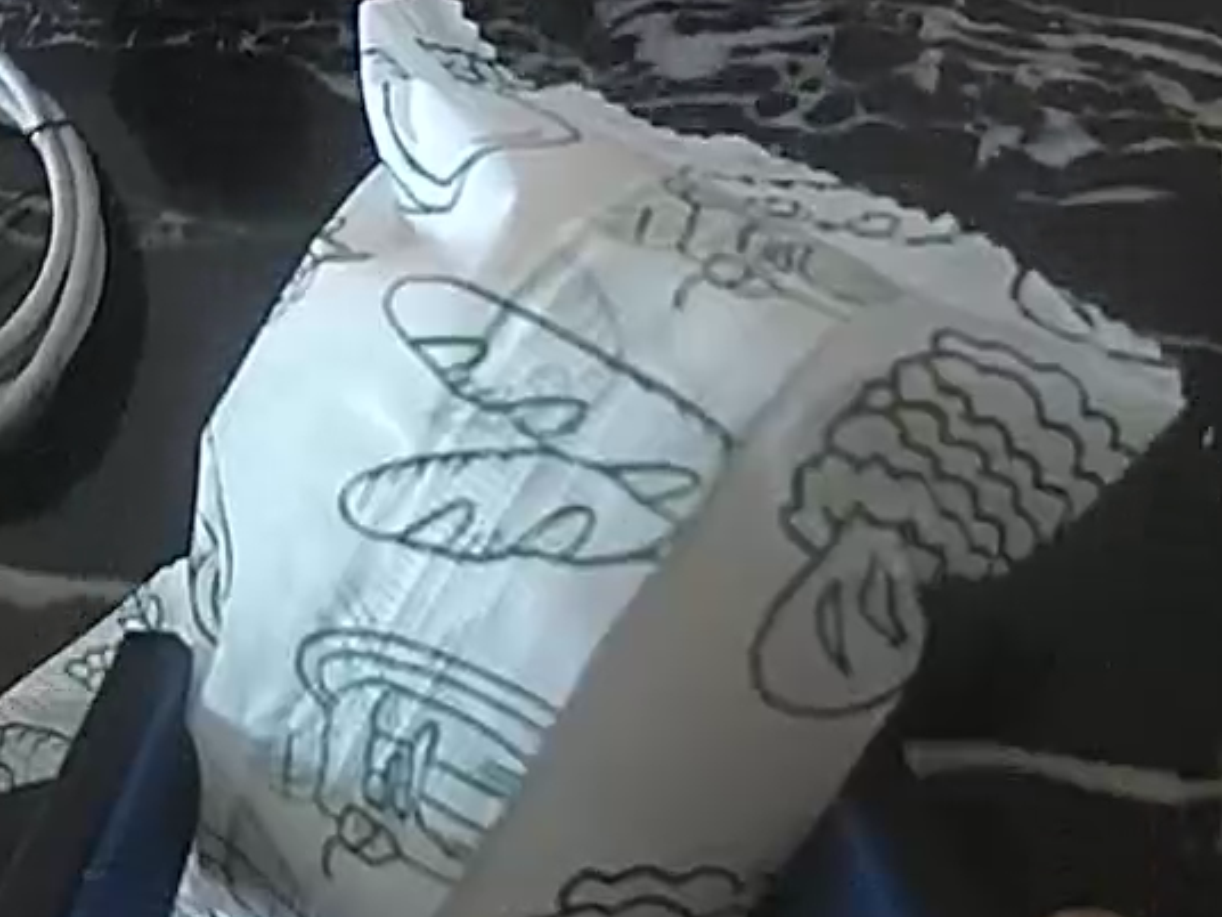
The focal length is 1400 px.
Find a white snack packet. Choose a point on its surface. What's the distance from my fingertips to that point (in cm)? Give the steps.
Where the fingertips would meet: at (488, 683), depth ≈ 12.9 cm
White snack packet: at (596, 466), depth ≈ 9.6 cm
Forward = object depth - fingertip depth = 9.6 - 12.9 = -3.3 cm
Right of the fingertips ≈ 0.7 cm
Down from the fingertips ≈ -2.5 cm
Total distance = sqrt(forward^2 + right^2 + down^2) = sqrt((-3.3)^2 + 0.7^2 + (-2.5)^2) = 4.2 cm
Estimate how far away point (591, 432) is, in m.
0.10
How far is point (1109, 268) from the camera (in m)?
0.16
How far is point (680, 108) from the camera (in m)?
0.18
